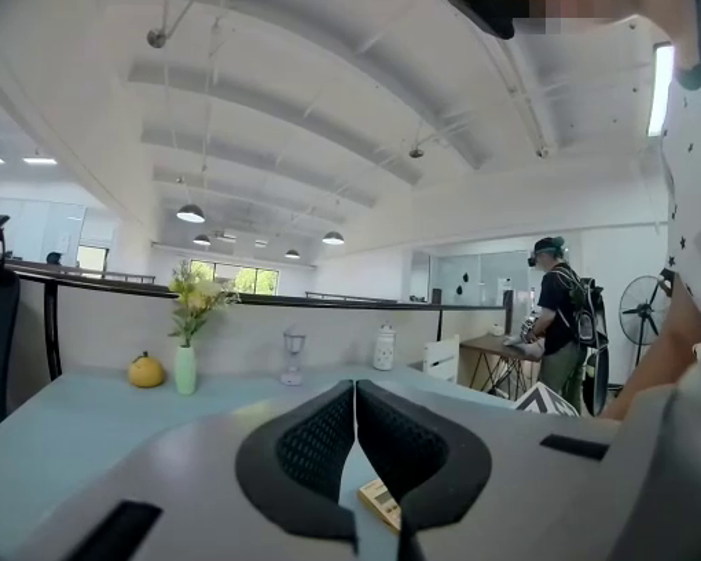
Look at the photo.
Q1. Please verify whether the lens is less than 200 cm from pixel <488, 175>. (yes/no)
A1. no

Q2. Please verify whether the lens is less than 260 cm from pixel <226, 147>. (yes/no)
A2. no

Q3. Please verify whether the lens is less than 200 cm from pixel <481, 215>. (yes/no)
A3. no

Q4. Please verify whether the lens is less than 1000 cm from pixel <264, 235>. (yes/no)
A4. yes

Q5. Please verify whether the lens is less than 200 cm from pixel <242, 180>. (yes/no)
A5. no

